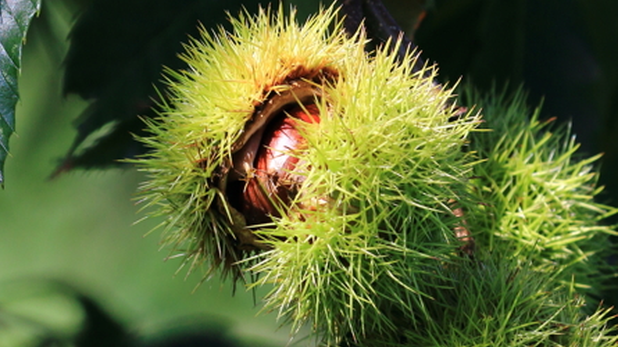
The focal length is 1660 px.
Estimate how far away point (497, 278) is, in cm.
35.0
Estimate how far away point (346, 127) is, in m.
0.336
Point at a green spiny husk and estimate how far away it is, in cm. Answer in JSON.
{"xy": [339, 172], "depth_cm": 33.5}
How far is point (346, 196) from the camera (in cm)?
33.7
